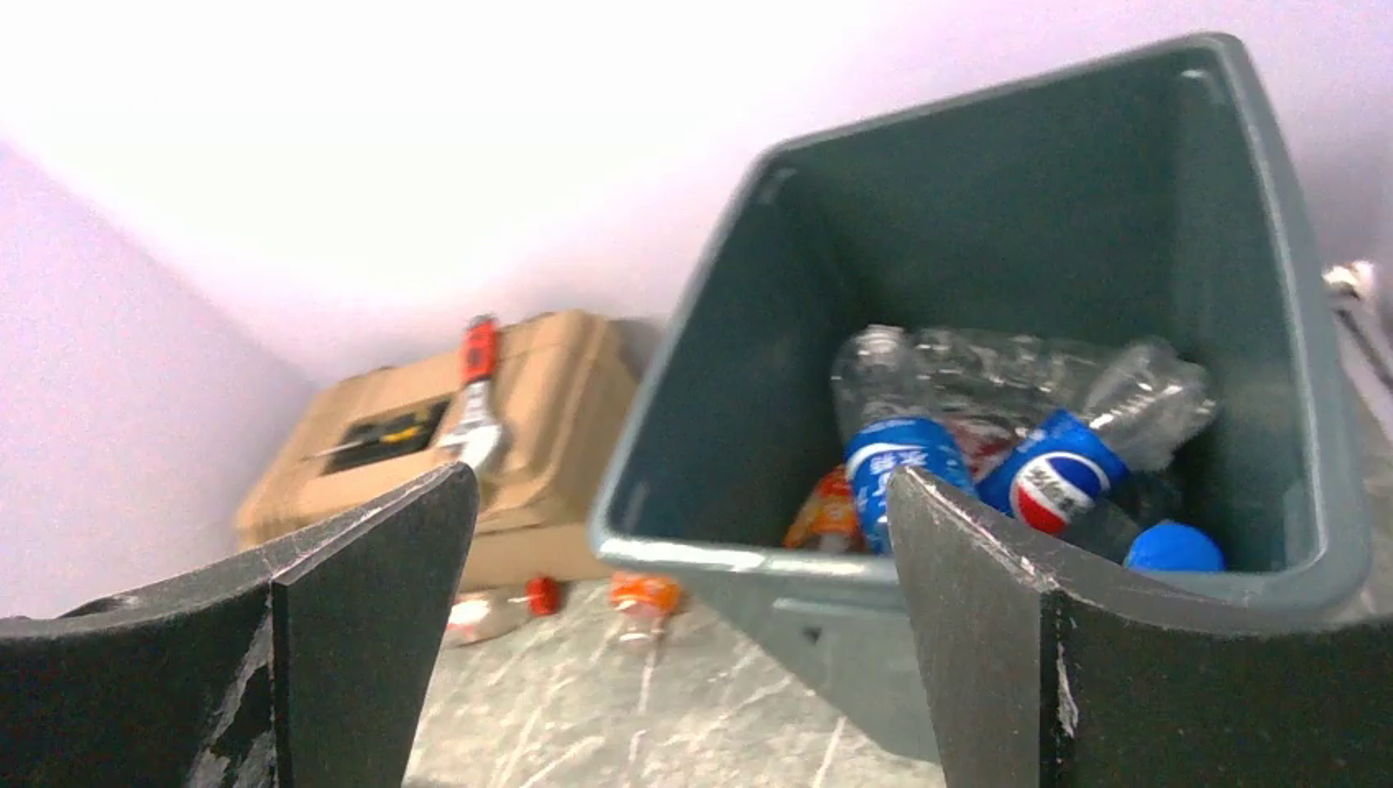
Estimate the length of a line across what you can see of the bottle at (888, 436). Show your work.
Actual size ≈ 5.7 cm
Endpoints: (845, 450), (940, 420)
Size in pixels = √((940 − 845)² + (450 − 420)²) = 100 px
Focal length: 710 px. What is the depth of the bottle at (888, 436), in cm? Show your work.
Distance = focal length × actual size ÷ size in pixels = 710 × 5.7 ÷ 100 = 40.5 cm
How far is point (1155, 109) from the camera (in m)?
0.38
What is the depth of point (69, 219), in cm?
78.2
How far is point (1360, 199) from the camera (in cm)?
57.7
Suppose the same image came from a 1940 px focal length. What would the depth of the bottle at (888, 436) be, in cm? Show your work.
Distance = focal length × actual size ÷ size in pixels = 1940 × 5.7 ÷ 100 = 110.6 cm
